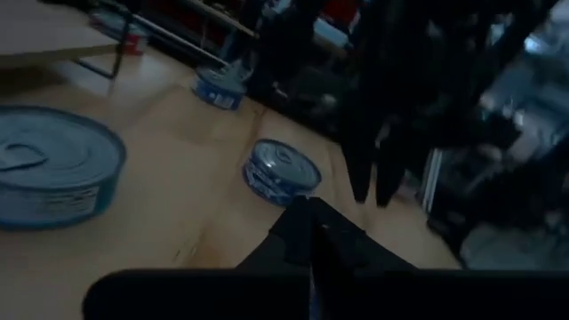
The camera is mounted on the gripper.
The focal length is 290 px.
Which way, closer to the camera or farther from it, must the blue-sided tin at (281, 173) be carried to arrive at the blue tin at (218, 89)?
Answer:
farther
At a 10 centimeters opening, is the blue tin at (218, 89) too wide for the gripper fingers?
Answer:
no
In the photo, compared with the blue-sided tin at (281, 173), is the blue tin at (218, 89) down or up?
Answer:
up
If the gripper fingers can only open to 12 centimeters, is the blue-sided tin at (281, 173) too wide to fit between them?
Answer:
no
